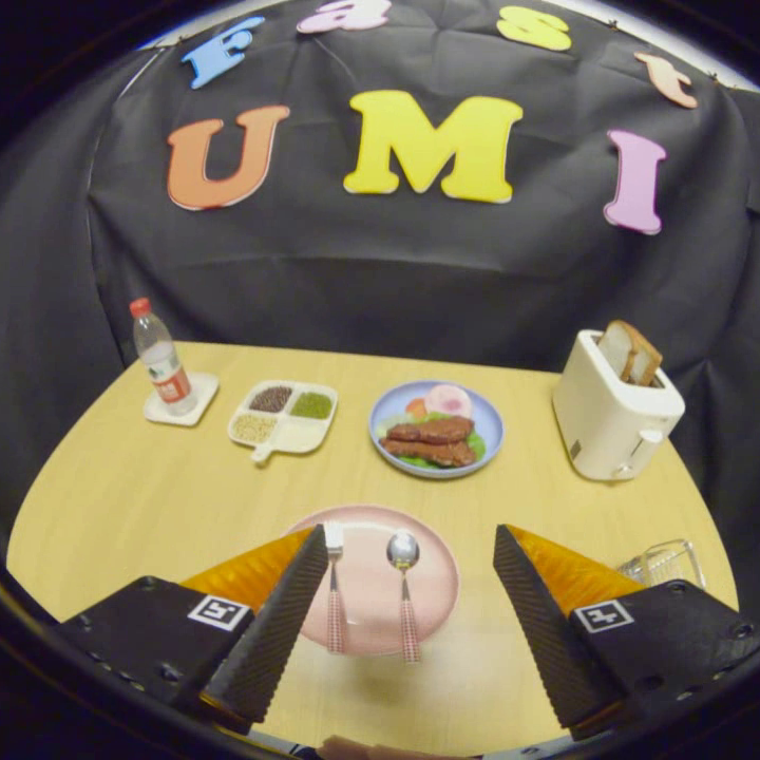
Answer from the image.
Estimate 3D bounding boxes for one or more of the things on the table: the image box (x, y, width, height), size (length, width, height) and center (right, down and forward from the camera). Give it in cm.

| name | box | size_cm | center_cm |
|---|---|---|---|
| white divided dish | [227, 380, 111, 84] | [16.3, 13.0, 2.0] | [-15.2, 8.7, 50.1] |

